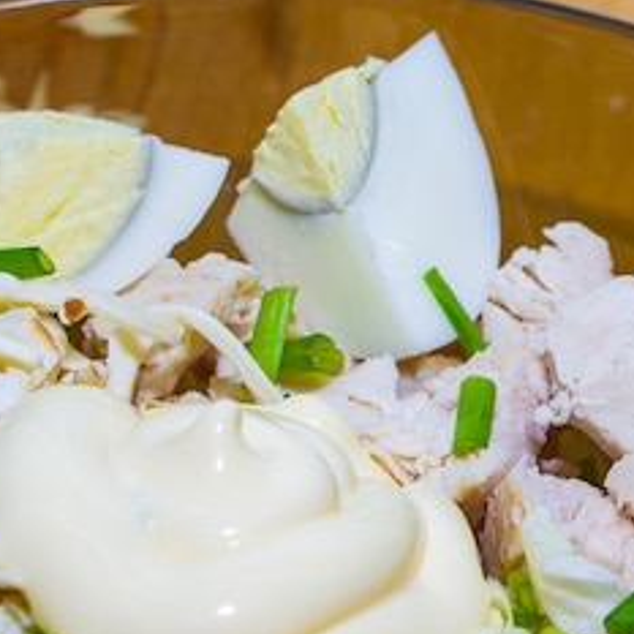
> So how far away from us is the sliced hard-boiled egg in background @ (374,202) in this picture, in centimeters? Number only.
34.4
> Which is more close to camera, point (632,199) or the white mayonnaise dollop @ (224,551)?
white mayonnaise dollop @ (224,551)
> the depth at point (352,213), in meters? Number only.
0.343
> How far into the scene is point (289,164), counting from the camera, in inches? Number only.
13.7
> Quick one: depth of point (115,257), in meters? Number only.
0.341
